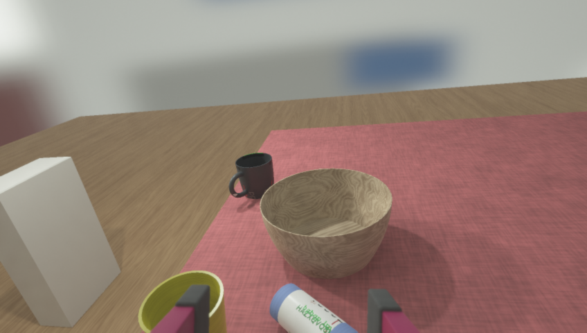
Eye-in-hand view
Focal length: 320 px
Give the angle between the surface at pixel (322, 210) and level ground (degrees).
67

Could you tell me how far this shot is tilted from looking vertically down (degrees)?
66

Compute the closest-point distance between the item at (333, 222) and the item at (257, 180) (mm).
108

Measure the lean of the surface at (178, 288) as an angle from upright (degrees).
8

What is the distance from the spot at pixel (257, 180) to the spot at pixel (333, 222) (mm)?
180

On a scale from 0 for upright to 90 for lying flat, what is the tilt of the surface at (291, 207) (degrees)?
18

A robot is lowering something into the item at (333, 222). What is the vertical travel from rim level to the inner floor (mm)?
85

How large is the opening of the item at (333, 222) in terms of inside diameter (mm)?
185

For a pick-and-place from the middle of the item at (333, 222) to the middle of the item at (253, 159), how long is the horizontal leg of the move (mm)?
239

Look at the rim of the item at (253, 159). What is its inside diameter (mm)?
73

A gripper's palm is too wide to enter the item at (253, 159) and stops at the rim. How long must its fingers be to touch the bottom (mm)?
72

